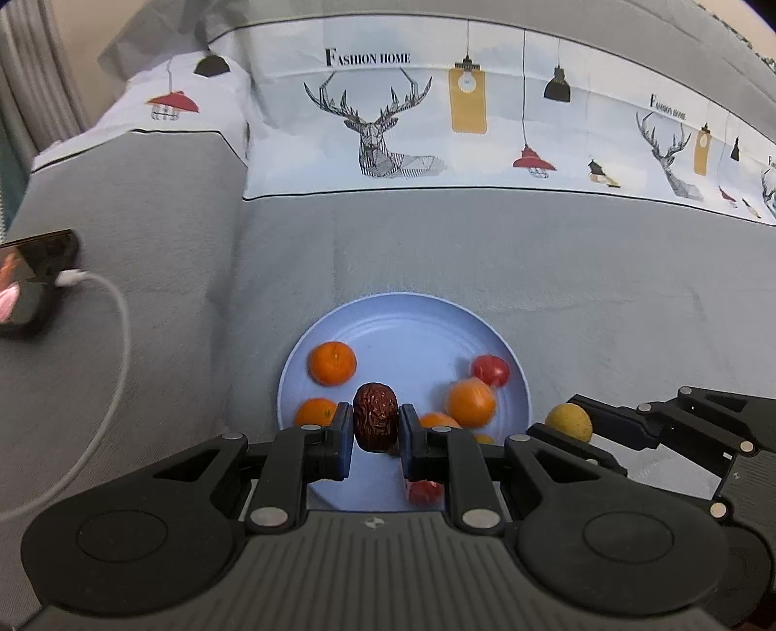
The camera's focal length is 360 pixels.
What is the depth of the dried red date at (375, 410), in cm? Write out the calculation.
Physical span ≈ 3.0 cm
Edges: (375, 382), (375, 453)
Span in pixels = 453 - 382 = 71 px
Depth = focal length * physical span / span in pixels = 360 * 3.0 / 71 = 15.2 cm
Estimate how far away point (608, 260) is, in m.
0.389
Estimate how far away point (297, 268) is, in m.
0.365
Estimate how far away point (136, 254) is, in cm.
20.0
